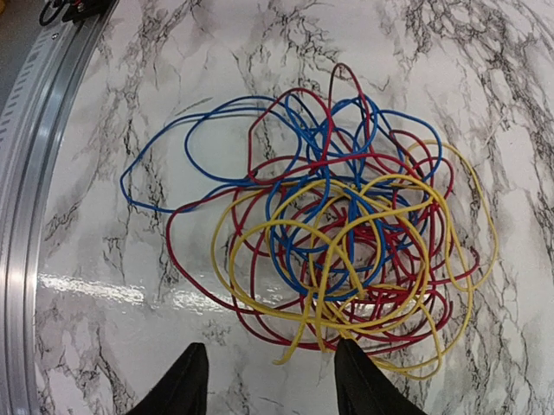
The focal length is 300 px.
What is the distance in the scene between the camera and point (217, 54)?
211 mm

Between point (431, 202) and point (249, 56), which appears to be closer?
point (431, 202)

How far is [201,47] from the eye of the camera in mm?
216

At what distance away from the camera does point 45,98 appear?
22.5 cm

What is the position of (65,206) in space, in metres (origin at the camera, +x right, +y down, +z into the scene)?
(-0.152, 0.000, 0.187)

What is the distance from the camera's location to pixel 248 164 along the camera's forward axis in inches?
7.16

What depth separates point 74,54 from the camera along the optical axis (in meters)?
0.238

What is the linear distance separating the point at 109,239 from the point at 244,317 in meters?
0.101

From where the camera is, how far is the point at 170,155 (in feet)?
0.620

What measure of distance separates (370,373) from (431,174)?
135 mm

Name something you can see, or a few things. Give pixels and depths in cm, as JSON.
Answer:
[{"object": "metal rail", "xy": [26, 173], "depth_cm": 20.2}]

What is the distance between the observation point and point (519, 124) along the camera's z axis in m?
0.175

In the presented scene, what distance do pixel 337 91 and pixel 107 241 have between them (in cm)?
18.5

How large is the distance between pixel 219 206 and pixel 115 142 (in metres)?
0.098

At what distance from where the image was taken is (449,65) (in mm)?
194

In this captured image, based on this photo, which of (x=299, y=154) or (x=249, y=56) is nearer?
(x=299, y=154)

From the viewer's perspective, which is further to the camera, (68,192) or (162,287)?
(68,192)

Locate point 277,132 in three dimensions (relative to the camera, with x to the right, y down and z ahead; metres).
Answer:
(0.005, -0.046, 0.187)
